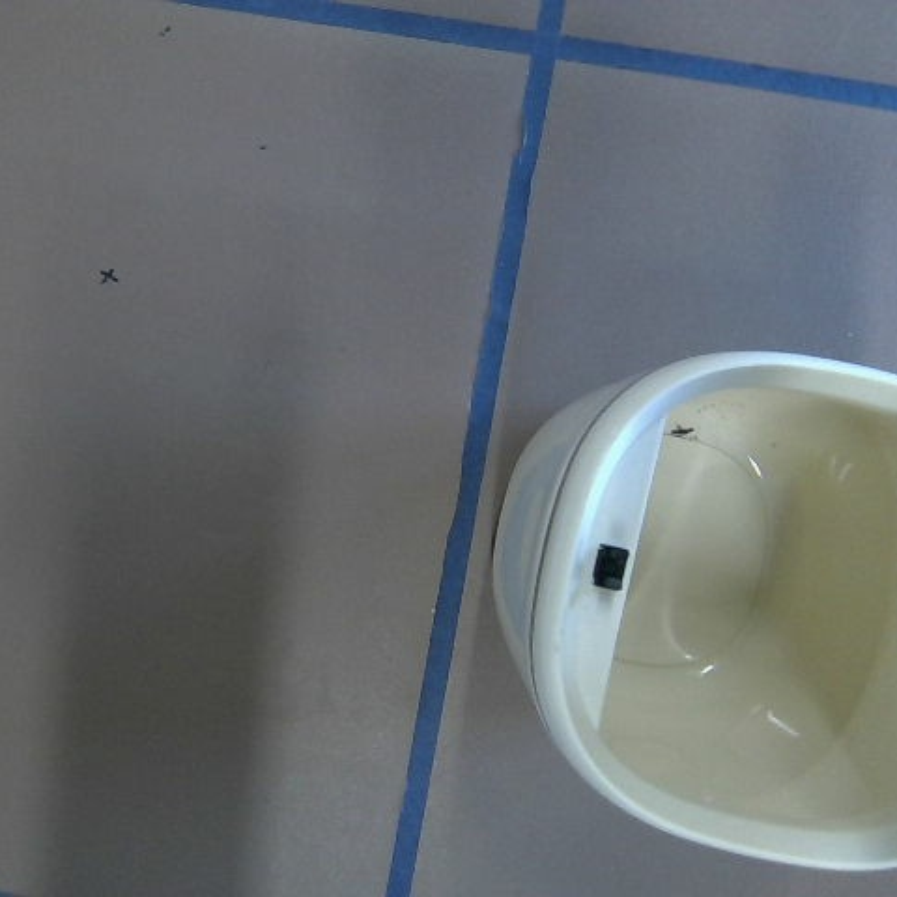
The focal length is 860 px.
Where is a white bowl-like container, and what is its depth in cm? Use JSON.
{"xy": [739, 686], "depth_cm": 34.9}
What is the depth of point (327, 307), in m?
0.36
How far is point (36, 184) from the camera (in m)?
0.37
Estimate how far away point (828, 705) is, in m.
0.30
